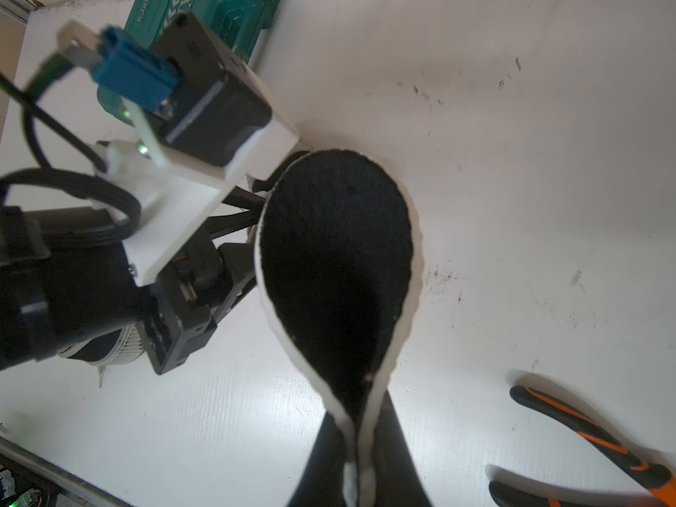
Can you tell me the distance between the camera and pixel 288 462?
0.31 metres

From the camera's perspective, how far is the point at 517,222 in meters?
0.26

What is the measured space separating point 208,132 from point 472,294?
0.780ft

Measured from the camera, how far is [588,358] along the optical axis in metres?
0.22

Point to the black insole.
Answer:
(335, 263)

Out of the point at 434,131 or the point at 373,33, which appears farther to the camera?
the point at 373,33

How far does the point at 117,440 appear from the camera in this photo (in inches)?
15.33

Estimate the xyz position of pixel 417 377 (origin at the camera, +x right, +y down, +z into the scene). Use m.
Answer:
(0.076, 0.109, 0.266)

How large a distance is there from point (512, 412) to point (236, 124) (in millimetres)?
284

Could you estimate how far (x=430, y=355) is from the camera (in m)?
0.26

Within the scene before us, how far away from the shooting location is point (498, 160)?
0.27m

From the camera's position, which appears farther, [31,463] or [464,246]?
[31,463]

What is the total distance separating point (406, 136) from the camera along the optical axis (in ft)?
0.99

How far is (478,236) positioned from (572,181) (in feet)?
0.31

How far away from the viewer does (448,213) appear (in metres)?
0.28

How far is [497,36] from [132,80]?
0.33m

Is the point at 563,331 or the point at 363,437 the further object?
the point at 563,331

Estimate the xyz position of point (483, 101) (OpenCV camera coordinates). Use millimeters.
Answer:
(149, -144, 279)
